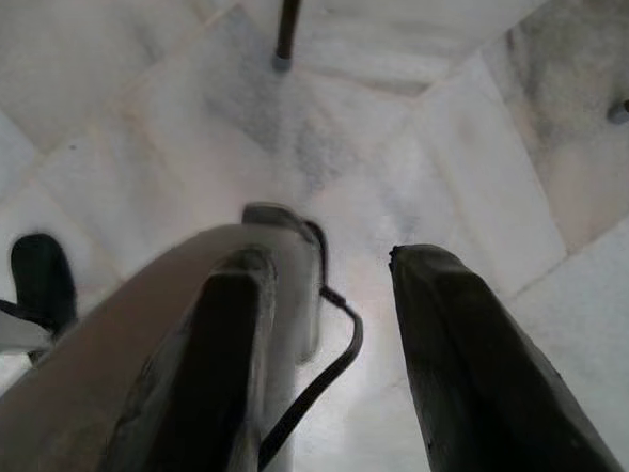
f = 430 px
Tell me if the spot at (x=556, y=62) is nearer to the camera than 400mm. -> No
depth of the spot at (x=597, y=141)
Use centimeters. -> Somewhere near 63.4cm.
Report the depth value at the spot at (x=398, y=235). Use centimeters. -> The camera is 62.5cm from the spot at (x=398, y=235).
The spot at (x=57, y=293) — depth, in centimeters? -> Roughly 58.8cm from the viewpoint.
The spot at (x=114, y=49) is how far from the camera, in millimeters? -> Its depth is about 581mm.
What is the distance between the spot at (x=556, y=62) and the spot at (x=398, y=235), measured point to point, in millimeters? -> They're about 341mm apart.
